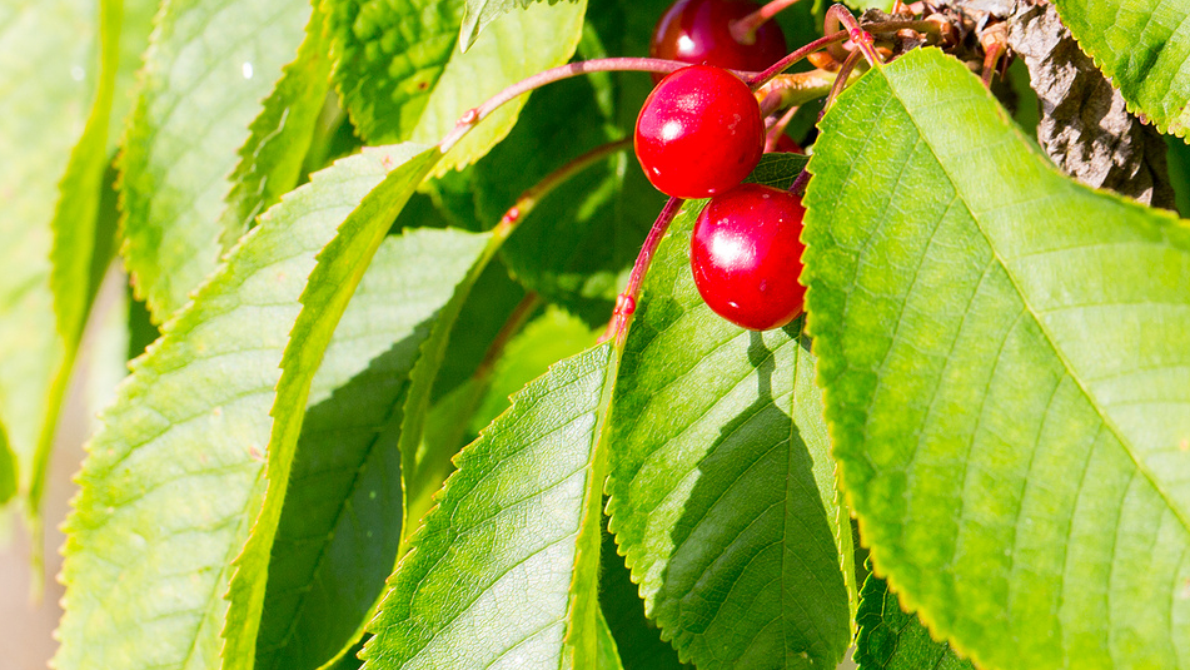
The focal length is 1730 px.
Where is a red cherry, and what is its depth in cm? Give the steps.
Location: (750, 256)
Edges: (746, 184), (753, 327)
Apparent span = √((753 - 746)² + (327 - 184)²) = 143 px
Actual span ≈ 1.4 cm
Distance from the camera = focal length · actual span / apparent span = 1730 · 1.4 / 143 = 16.9 cm
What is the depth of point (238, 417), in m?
0.190
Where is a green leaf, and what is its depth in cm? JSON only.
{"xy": [31, 48], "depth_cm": 23.6}
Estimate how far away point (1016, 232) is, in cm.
14.9
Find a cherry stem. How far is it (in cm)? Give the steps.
Location: (551, 78)
Edges: (438, 144), (745, 75)
Apparent span = √((745 - 438)² + (144 - 75)²) = 315 px
Actual span ≈ 3.4 cm
Distance from the camera = focal length · actual span / apparent span = 1730 · 3.4 / 315 = 18.7 cm
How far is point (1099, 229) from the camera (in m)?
0.146
